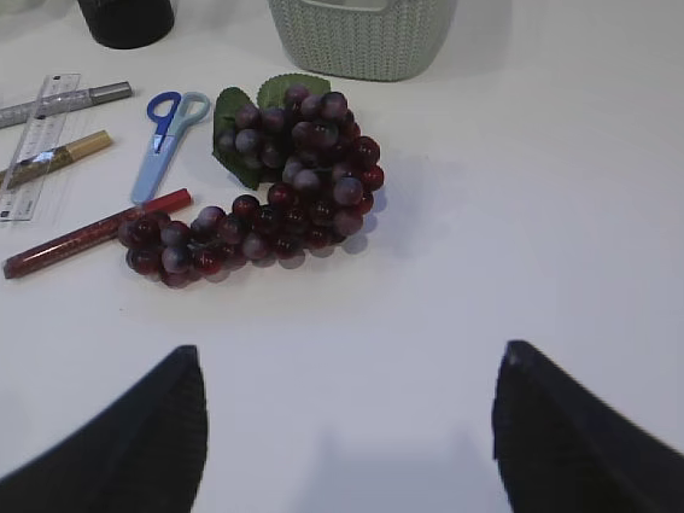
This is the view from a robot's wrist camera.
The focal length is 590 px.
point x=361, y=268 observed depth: 15.8 in.
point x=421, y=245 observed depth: 16.1 in.
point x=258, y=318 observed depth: 15.0 in.
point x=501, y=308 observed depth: 14.9 in.
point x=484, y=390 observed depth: 13.7 in.
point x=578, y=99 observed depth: 19.4 in.
